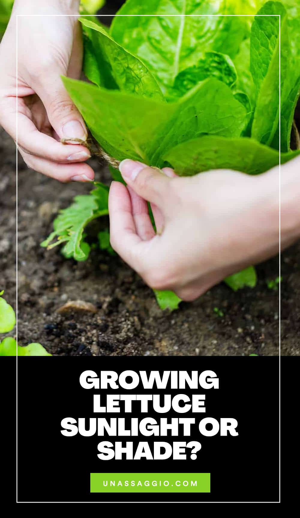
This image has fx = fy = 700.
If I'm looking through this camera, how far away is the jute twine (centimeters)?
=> 58.7 cm.
